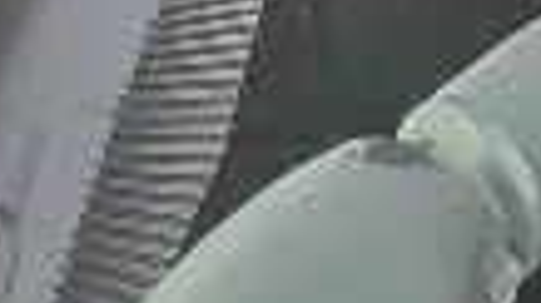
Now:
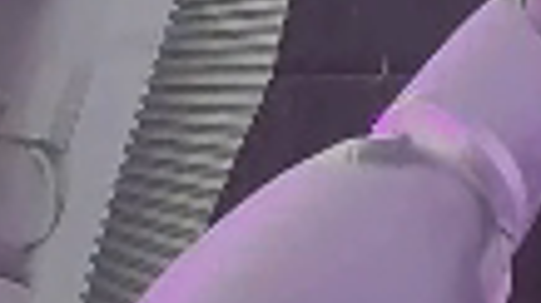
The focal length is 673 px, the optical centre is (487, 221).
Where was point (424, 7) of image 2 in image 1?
[376, 82]
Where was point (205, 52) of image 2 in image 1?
[161, 121]
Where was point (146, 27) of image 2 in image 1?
[103, 95]
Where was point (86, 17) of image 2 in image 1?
[44, 83]
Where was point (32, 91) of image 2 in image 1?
out of view
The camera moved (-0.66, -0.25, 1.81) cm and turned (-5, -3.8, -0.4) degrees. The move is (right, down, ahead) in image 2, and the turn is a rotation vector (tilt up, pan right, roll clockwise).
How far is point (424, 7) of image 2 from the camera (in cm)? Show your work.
Same point in image 1: (376, 82)
Lens distortion: too large to triangulate
Estimated depth ≈ 98.4 cm
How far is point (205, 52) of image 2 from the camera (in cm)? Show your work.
Same point in image 1: (161, 121)
Lens distortion: too large to triangulate
Estimated depth ≈ 123.8 cm
